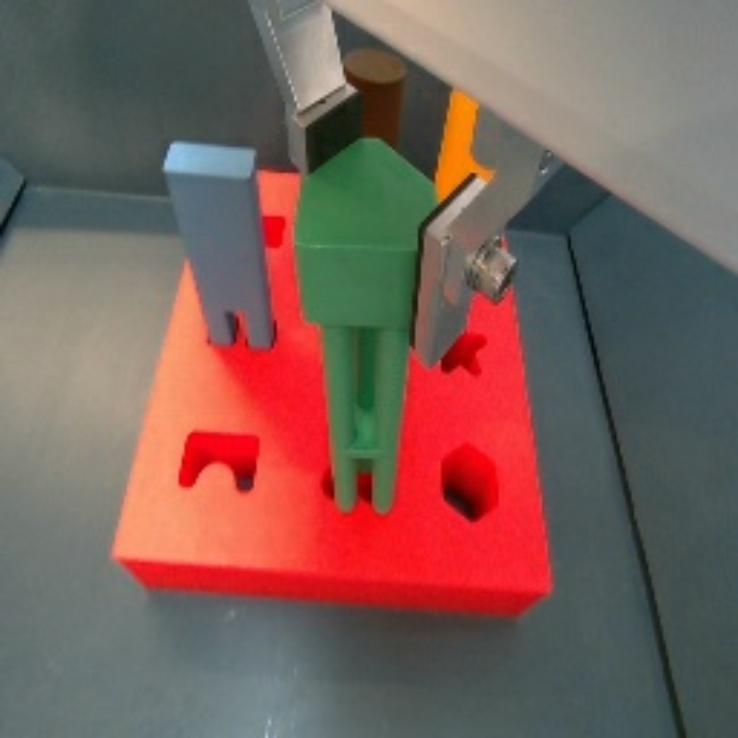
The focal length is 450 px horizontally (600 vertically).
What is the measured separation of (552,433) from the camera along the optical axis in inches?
13.01

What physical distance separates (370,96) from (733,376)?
0.261m

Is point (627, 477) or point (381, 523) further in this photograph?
point (627, 477)

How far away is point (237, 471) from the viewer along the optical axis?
284mm

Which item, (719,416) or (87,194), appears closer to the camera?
(719,416)

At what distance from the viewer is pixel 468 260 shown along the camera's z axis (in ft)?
0.365

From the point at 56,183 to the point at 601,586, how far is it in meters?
0.496

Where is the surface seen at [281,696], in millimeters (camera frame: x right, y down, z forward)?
(-45, 138, 250)

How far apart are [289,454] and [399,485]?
0.064 m

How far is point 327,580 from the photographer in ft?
0.778

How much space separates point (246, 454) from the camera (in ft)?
0.894

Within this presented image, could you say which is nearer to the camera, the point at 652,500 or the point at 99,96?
the point at 652,500

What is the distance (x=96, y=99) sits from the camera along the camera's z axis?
0.347 metres

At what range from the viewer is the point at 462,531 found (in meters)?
0.245

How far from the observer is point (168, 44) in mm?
321

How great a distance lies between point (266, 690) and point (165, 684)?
56mm

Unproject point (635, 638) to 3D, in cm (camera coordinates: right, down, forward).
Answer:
(17.0, 12.5, 27.5)

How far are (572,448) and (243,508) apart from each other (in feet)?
0.767

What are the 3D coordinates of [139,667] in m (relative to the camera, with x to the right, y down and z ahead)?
(-0.124, 0.126, 0.250)

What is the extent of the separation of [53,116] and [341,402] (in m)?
0.339

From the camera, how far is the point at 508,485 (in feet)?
0.846

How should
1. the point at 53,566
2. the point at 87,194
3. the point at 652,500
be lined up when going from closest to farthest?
the point at 53,566
the point at 652,500
the point at 87,194

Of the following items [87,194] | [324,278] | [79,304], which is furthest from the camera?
[87,194]
